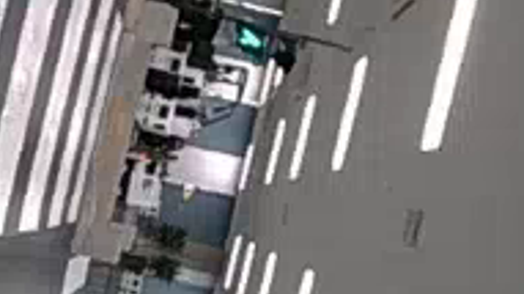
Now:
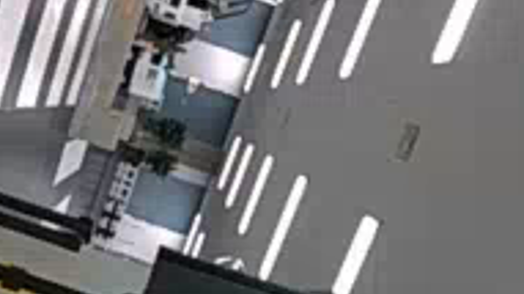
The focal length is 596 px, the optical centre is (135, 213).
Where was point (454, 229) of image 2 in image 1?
out of view
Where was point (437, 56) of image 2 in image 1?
[425, 143]
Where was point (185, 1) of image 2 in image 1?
[172, 112]
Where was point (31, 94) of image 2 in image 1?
[32, 218]
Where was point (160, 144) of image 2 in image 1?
[161, 249]
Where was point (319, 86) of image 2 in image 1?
[313, 180]
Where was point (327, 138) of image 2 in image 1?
[329, 231]
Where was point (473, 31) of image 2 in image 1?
[456, 117]
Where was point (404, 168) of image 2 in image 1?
[412, 256]
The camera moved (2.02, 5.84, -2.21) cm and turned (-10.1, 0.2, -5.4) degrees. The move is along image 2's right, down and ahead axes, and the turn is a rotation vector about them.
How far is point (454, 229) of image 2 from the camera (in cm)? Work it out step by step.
Same point in image 1: out of view, so can't triangulate
Estimated depth ≈ 315.5 cm
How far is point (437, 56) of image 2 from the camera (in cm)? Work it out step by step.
Same point in image 1: (425, 143)
Lens distortion: small
Without the rotation = (425, 143) rotated by (10.1, -0.2, 5.4) degrees = (442, 62)
Shift in y = 62 - 56 = 6 px, too small to triangulate
Estimated depth ≈ 405.3 cm
